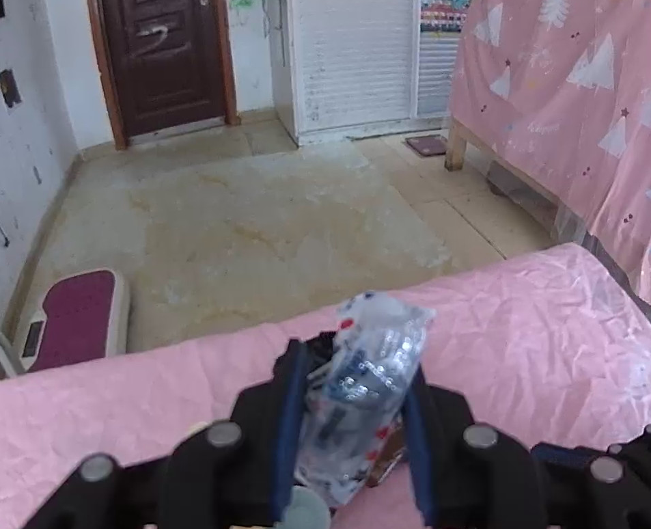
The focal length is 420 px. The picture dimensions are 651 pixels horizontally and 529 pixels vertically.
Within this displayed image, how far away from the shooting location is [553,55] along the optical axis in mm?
1300

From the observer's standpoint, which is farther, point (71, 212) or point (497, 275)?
point (71, 212)

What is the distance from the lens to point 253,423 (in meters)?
0.09

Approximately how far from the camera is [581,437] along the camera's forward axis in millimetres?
230

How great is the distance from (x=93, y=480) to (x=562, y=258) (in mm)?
422

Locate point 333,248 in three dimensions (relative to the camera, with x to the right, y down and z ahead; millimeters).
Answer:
(30, -64, 1660)

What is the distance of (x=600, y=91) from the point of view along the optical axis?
115.5cm

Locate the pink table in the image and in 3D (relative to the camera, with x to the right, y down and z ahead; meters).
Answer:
[515,345], at (0.146, 0.063, 0.298)

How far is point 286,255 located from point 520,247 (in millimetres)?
953

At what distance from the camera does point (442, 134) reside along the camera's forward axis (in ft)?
8.12

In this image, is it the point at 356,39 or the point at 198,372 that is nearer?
the point at 198,372

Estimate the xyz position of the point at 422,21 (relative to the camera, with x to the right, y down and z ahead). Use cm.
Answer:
(55.9, -144.2, 215.3)

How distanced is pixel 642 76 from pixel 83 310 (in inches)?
79.08

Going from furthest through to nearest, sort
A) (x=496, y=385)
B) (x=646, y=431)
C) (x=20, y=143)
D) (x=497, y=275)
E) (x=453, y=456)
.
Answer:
(x=20, y=143) → (x=497, y=275) → (x=496, y=385) → (x=646, y=431) → (x=453, y=456)

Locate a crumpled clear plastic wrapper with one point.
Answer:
(367,373)

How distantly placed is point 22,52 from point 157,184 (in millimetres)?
1127

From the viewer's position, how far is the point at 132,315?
1404 millimetres

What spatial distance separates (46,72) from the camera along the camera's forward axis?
192.9 cm

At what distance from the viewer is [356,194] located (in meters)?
1.97
